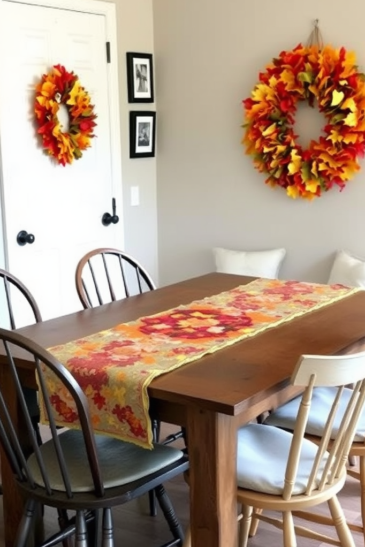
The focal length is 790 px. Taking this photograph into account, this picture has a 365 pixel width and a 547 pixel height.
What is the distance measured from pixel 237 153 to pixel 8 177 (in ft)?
4.56

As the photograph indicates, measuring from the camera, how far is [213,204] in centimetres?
485

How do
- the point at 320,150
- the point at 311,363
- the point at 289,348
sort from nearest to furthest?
the point at 311,363, the point at 289,348, the point at 320,150

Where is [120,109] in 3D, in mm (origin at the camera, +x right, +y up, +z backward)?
(-369, 965, -4723)

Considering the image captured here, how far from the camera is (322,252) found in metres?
4.48

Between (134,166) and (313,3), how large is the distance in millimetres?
1391

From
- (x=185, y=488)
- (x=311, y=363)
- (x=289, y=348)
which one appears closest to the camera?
(x=311, y=363)

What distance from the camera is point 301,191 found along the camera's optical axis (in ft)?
14.5

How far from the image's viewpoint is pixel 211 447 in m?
2.06

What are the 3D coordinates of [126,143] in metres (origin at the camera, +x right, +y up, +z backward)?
(-0.34, 0.78, -4.79)

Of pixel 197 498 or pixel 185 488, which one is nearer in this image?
pixel 197 498

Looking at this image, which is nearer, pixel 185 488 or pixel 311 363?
pixel 311 363

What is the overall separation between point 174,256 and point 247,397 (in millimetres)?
3129

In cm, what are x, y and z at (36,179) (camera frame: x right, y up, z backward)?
(-77, 50, -422)

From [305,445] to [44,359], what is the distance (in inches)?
35.6

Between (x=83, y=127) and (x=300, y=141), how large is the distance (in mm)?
1201

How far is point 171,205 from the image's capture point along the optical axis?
198 inches

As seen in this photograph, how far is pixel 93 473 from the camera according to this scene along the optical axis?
84.0 inches

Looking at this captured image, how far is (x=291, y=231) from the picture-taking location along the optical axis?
15.0ft

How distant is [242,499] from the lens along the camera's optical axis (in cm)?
219

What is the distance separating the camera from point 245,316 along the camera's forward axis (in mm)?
2825

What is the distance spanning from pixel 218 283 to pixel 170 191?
1.67m

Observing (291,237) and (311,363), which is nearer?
(311,363)
